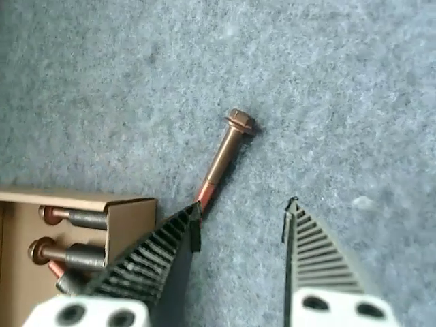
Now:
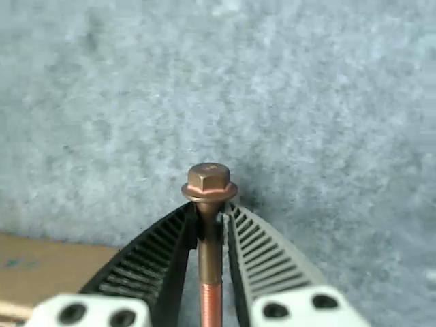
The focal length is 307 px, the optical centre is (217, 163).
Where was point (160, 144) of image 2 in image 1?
[181, 120]
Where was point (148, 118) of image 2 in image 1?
[177, 103]
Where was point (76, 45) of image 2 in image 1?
[142, 61]
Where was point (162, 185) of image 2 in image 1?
[180, 148]
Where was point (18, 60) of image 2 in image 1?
[107, 71]
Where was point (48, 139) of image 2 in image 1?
[114, 120]
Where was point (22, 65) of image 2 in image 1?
[109, 74]
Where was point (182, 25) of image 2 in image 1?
[203, 47]
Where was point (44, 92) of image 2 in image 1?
[118, 90]
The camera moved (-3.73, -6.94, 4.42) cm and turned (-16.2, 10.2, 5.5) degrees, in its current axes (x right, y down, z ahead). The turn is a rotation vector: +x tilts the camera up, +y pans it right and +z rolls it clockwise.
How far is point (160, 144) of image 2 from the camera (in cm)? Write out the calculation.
Same point in image 1: (181, 120)
Lens distortion: small
Corrected for the turn = (181, 120) rotated by (16.2, -10.2, -5.5) degrees = (109, 28)
Parallax in y = 28 − 144 = -116 px
Pixels from centre = 28 − 163 = -135 px
Depth = (focal length × move down − pixels from centre × move ahead) ÷ parallax = (307 × (-6.94) − (-135) × 4.42) ÷ (-116) = (-2130.58 − (-596.7)) ÷ (-116) = -1533.88 ÷ (-116) = 13.2 cm
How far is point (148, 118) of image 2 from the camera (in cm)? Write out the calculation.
Same point in image 1: (177, 103)
Lens distortion: small
Corrected for the turn = (177, 103) rotated by (16.2, -10.2, -5.5) degrees = (101, 7)
Parallax in y = 7 − 118 = -111 px
Pixels from centre = 7 − 163 = -156 px
Depth = (focal length × move down − pixels from centre × move ahead) ÷ parallax = (307 × (-6.94) − (-156) × 4.42) ÷ (-111) = (-2130.58 − (-689.52)) ÷ (-111) = -1441.06 ÷ (-111) = 13.0 cm
